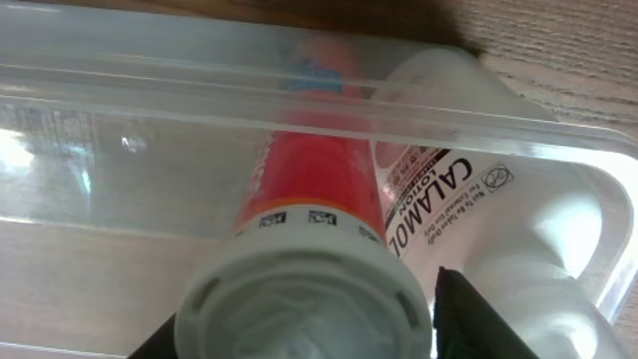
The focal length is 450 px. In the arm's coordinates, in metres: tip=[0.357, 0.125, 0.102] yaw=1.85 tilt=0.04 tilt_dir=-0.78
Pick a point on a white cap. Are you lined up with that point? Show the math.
White cap: at (302, 315)
Spot straight below the gripper: (327, 102)
Error right in the picture: about -0.001 m
Error up in the picture: about 0.026 m, ignoring height (the point only appears below the landing spot because of the viewpoint)
Picture right, in the arm's axes = (cos(yaw), sin(yaw)) = (cos(1.85), sin(1.85)) = (-0.276, 0.961)
Picture up, in the arm's axes = (-sin(yaw), cos(yaw)) = (-0.961, -0.276)
Move = error right * picture right + error up * picture up = -0.001 * (-0.276, 0.961) + 0.026 * (-0.961, -0.276) = (-0.025, -0.008) m
Goal = tip + move = (0.357, 0.125) + (-0.025, -0.008) = (0.332, 0.117) m
Length of the move = sqrt((-0.025)^2 + (-0.008)^2) = 0.026 m
Lined up (within 0.02 m)? 0.026 >= 0.02, so no
